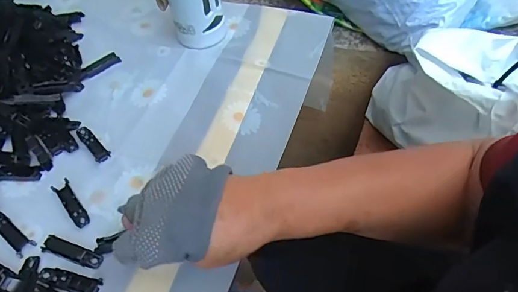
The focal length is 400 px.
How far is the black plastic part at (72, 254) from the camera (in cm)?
38.8
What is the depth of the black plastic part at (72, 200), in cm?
42.4
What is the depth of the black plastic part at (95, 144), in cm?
47.1
